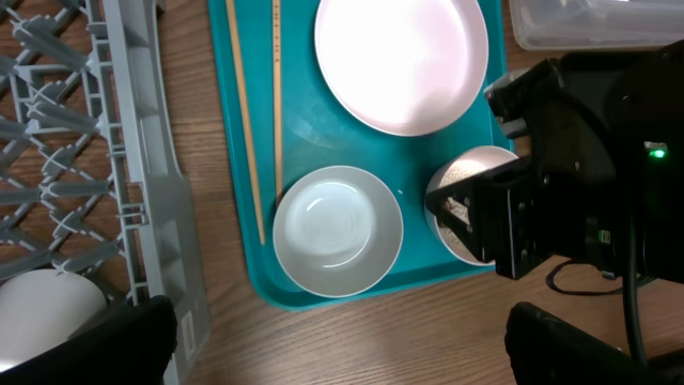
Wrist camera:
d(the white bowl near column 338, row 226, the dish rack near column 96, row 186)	21.4 cm
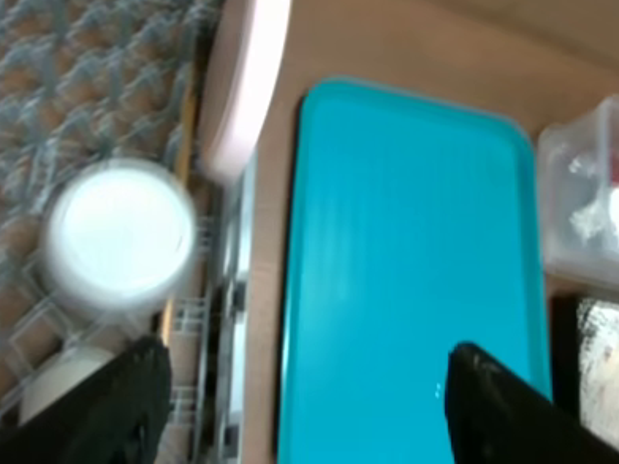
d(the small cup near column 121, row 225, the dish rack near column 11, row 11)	24.3 cm
